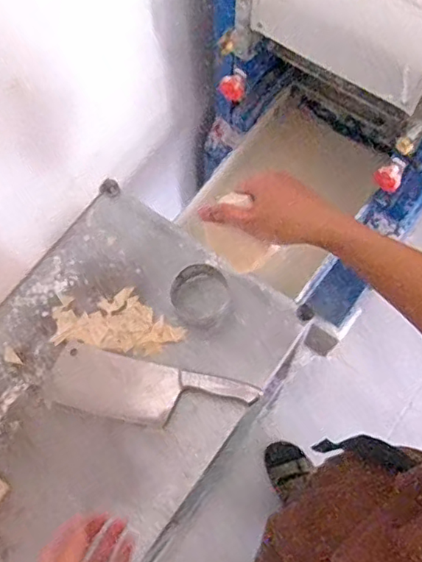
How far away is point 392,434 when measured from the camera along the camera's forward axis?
1.377 metres

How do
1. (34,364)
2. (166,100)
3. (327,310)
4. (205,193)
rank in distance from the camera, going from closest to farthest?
1. (34,364)
2. (166,100)
3. (205,193)
4. (327,310)

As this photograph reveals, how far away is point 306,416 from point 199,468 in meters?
0.752

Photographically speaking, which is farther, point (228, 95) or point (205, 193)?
point (205, 193)

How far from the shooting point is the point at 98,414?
29.02 inches

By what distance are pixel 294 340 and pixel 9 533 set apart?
45.7cm

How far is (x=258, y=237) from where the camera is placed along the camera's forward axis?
0.584 meters

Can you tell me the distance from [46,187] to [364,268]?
466mm

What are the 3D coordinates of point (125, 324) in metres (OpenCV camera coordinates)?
(-0.125, 0.063, 0.784)

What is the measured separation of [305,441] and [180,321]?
76.8cm

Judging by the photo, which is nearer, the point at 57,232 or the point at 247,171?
the point at 57,232

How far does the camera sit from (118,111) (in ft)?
2.821

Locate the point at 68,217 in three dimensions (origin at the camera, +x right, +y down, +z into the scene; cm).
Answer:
(-21.9, -9.7, 82.9)

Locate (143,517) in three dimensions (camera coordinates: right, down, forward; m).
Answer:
(-0.088, 0.306, 0.689)

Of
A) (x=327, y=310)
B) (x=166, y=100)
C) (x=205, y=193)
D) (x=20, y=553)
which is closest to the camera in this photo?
(x=20, y=553)

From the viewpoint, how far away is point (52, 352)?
77.4 centimetres

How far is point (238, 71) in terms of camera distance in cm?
78.7

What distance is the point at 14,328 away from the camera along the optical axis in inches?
30.80

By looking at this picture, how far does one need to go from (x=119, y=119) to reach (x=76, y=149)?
10.0 centimetres

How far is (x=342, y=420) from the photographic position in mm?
1389

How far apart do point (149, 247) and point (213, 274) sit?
0.114m

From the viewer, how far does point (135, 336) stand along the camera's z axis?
2.539ft

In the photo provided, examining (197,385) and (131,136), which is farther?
(131,136)
